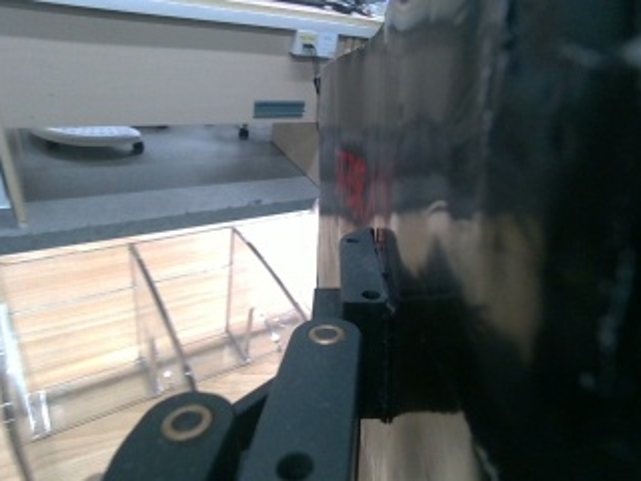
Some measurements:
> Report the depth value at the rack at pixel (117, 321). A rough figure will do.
approximately 42 cm
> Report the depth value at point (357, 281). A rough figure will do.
approximately 9 cm
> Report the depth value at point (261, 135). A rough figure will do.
approximately 236 cm
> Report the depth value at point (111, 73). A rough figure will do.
approximately 138 cm
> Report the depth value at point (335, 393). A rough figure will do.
approximately 6 cm
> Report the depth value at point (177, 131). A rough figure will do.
approximately 225 cm
